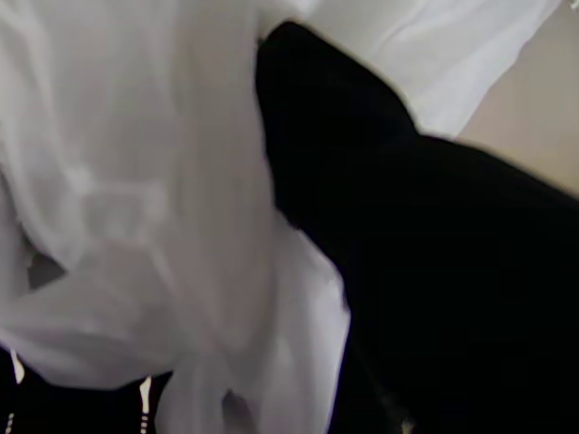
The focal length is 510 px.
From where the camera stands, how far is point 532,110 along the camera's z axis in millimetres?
726

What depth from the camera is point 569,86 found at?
772 mm

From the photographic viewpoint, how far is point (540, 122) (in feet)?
2.432

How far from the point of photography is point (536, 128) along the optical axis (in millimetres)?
737
